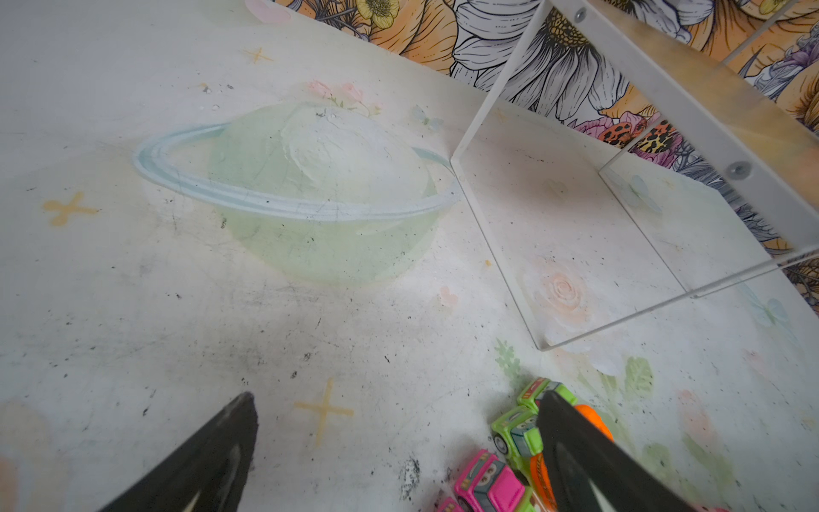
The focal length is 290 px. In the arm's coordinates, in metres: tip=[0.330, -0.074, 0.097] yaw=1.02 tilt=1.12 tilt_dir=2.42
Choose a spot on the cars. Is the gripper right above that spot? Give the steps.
Cars: pixel (516, 436)
Spot straight below the gripper: (344, 436)
Error right in the picture ~ 0.098 m
Error up in the picture ~ 0.001 m
Picture right, in the arm's axes = (cos(yaw), sin(yaw)) = (cos(1.02), sin(1.02)) = (0.523, 0.852)
Picture up, in the arm's axes = (-sin(yaw), cos(yaw)) = (-0.852, 0.523)
Move = error right * picture right + error up * picture up = 0.098 * (0.523, 0.852) + 0.001 * (-0.852, 0.523) = (0.050, 0.084) m
New position = tip + move = (0.330, -0.074) + (0.050, 0.084) = (0.380, 0.010) m
Length of the move = sqrt(0.050**2 + 0.084**2) = 0.098 m
Lined up (within 0.02 m)? 0.098 >= 0.02, so no
